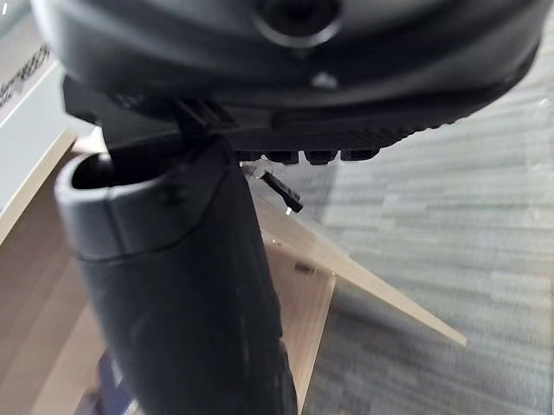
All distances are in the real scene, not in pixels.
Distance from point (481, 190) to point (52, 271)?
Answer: 98.4 cm
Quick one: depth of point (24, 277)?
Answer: 36.0 cm
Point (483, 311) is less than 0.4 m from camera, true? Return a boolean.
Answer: False
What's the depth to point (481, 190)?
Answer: 74.8 cm
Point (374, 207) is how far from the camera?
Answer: 95.0 cm
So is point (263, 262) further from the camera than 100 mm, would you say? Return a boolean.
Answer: False
